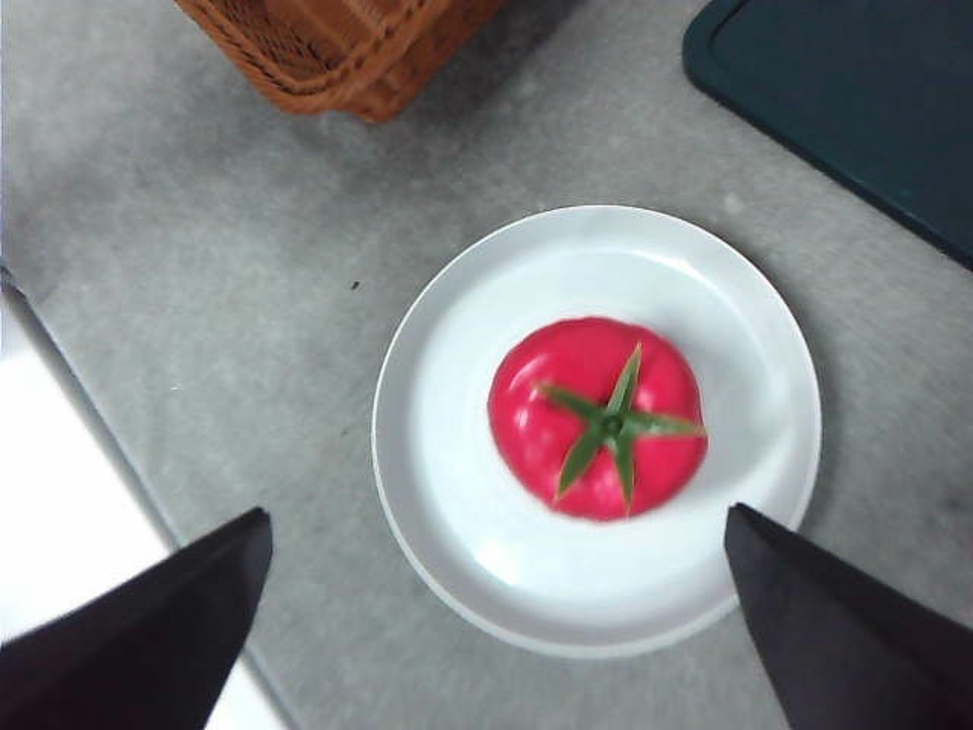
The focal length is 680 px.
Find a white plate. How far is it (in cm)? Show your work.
Location: (555, 584)
Endpoints: (452, 605), (735, 252)
Apparent size = √((735 − 452)² + (605 − 252)²) = 452 px
Real size ≈ 18.5 cm
Depth = focal length × real size ÷ apparent size = 680 × 18.5 ÷ 452 = 27.8 cm
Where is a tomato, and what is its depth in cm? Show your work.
Location: (596, 418)
Endpoints: (495, 438), (697, 398)
Apparent size = √((697 − 495)² + (438 − 398)²) = 206 px
Real size ≈ 7.5 cm
Depth = focal length × real size ÷ apparent size = 680 × 7.5 ÷ 206 = 24.8 cm
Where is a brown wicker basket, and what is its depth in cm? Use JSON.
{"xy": [359, 57], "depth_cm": 31.3}
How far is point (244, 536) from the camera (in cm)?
11.1
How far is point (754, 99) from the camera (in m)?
0.31
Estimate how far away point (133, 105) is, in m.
0.45
